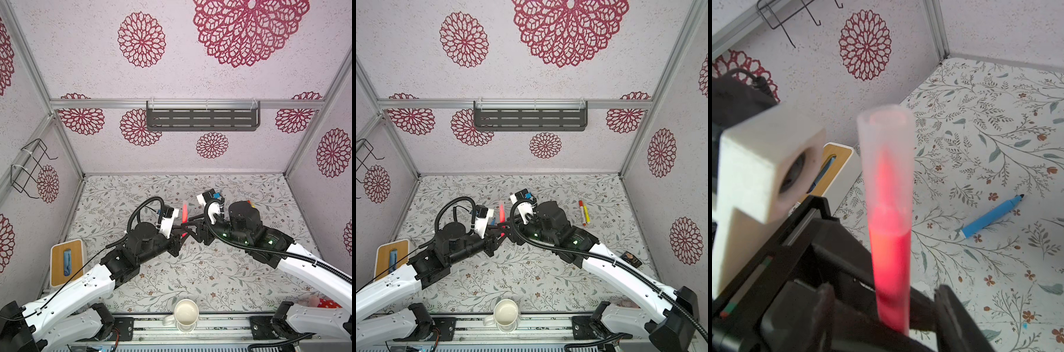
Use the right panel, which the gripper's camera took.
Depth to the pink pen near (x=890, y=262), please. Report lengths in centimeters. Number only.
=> 8.2
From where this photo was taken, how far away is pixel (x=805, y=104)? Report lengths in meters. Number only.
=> 0.620
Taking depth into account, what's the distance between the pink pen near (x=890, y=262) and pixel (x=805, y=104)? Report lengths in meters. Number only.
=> 0.621
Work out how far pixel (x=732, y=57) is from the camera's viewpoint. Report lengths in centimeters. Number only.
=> 48.6
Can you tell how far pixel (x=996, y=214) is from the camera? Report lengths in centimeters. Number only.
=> 39.2
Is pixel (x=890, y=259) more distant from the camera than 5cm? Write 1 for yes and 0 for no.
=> 1
